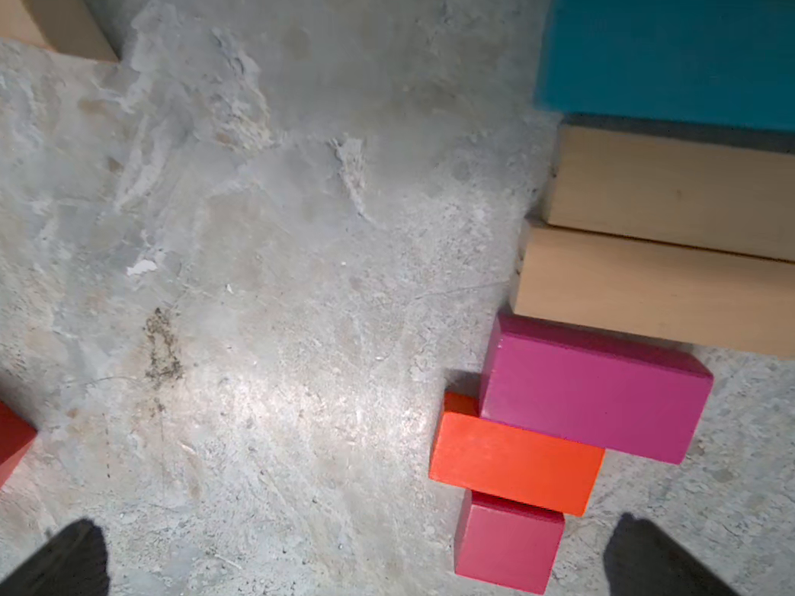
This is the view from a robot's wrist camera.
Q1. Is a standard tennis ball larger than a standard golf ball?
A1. Yes, a standard tennis ball is larger than a standard golf ball.

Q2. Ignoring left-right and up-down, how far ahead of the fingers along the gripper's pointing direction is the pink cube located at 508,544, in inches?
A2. 2.2

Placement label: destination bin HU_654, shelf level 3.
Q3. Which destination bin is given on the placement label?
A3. Bin HU_654

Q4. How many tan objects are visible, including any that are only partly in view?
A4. There are three tan objects visible.

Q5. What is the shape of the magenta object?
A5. A rectangular block

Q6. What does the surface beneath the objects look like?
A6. The surface is mottled grey with pale streaks and some dark stains.

